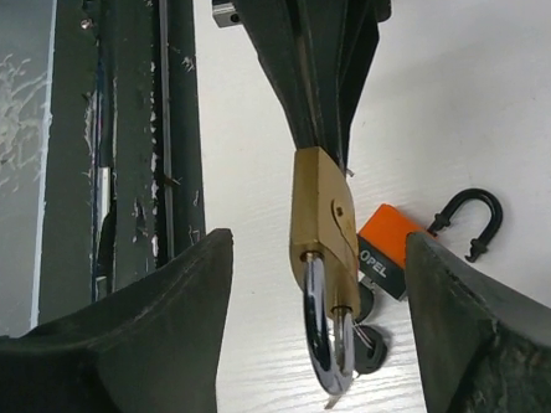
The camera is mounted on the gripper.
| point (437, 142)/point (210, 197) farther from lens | Point (210, 197). |
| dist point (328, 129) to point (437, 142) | 16 cm. |
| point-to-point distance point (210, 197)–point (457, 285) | 29 cm. |
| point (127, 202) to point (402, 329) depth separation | 12 cm. |
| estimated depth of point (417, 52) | 32 cm. |
